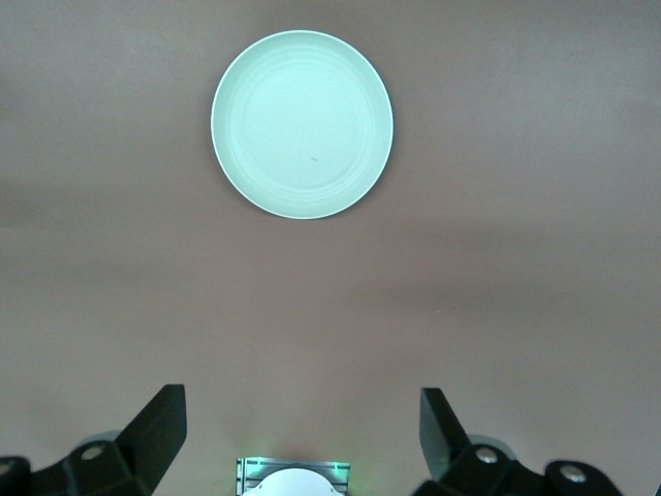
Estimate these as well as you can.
I'm curious how wide the green plate at 302,124 is. I need it in cm. 22.5
how far away is the green plate at 302,124 from the camera in this shot
I need it in cm. 51.4
